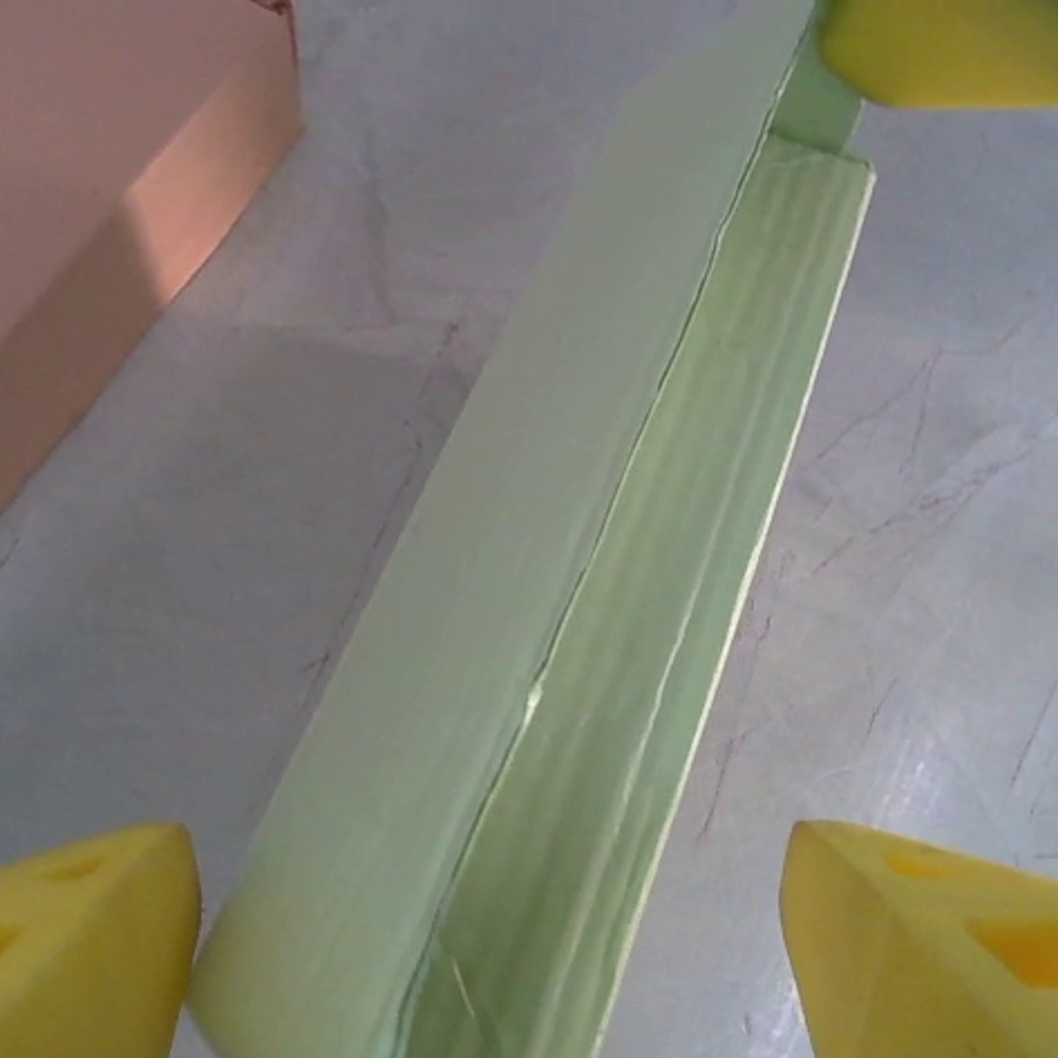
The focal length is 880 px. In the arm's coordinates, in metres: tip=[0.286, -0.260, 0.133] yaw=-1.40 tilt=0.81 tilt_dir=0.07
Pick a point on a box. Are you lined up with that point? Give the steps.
Box: at (12, 173)
Where the gripper would land, going straight down: (435, 865)
Offset right in the picture: about -0.099 m
Offset up in the picture: about 0.145 m
Picture right, in the arm's axes = (cos(yaw), sin(yaw)) = (cos(-1.40), sin(-1.40)) = (0.170, -0.985)
Picture up, in the arm's axes = (-sin(yaw), cos(yaw)) = (0.985, 0.170)
Move = offset right * picture right + offset up * picture up = -0.099 * (0.170, -0.985) + 0.145 * (0.985, 0.170) = (0.126, 0.122) m
Target = tip + move = (0.286, -0.260) + (0.126, 0.122) = (0.412, -0.138) m
Distance to move = sqrt(0.126^2 + 0.122^2) = 0.175 m
Lined up (within 0.02 m)? 0.175 >= 0.02, so no
